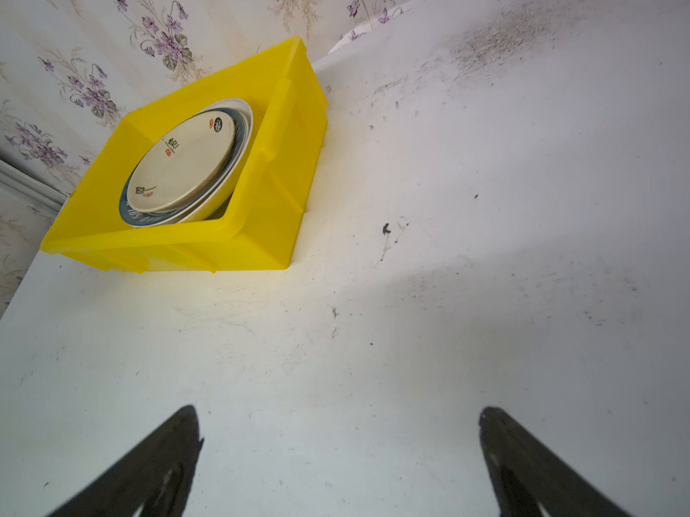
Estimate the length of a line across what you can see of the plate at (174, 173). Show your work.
Real size ≈ 15.3 cm
Edges: (139, 211), (228, 113)
Apparent size = √((228 - 139)² + (211 - 113)²) = 132 px
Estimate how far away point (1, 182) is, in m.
0.678
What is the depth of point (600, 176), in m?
0.218
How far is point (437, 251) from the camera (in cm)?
24.8
